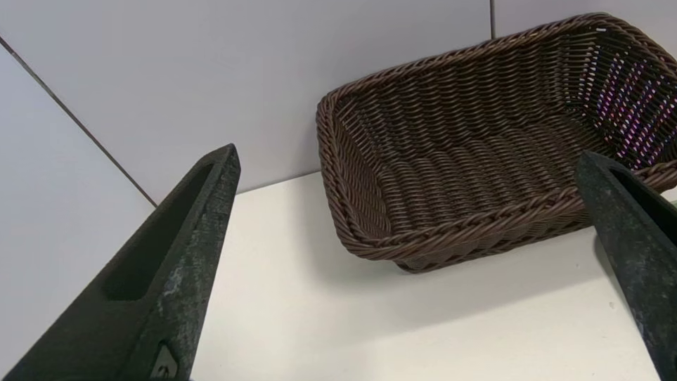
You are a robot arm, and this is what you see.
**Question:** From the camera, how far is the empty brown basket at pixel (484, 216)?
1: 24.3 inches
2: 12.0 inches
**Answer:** 2

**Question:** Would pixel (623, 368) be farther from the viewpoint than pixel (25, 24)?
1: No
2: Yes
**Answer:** 1

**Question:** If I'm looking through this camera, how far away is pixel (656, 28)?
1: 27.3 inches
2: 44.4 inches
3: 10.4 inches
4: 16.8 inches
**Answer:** 4

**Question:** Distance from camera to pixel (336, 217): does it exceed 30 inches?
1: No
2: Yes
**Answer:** 1

